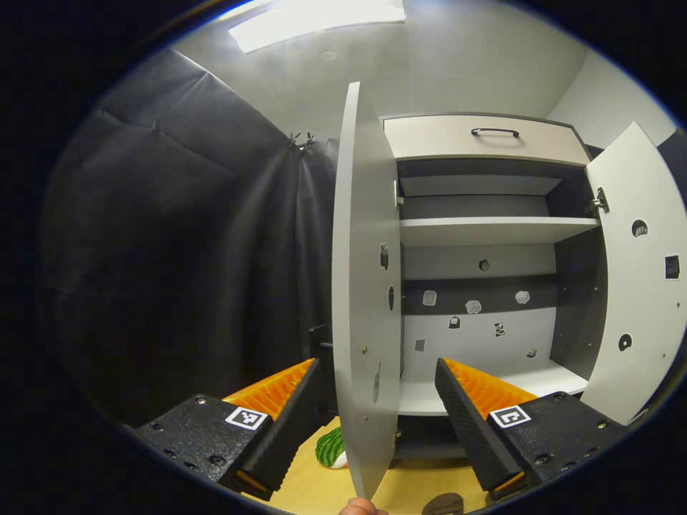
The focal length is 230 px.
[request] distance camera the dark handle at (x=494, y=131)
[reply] 0.349 meters.
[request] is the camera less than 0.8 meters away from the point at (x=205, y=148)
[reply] Yes.
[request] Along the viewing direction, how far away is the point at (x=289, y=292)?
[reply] 0.911 meters.
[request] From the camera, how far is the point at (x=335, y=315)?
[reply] 0.176 meters.
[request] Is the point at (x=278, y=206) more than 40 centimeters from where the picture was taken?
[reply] Yes.
